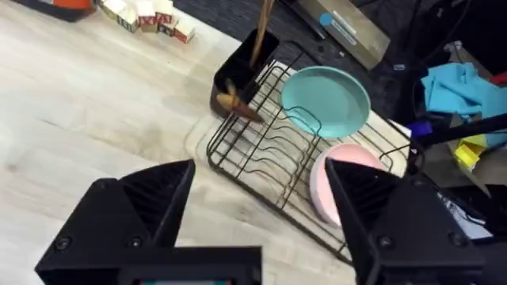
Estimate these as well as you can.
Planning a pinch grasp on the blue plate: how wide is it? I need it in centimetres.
17.1
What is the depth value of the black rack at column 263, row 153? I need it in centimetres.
59.5
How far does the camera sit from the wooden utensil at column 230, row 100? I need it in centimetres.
36.6
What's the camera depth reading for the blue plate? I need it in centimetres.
57.7
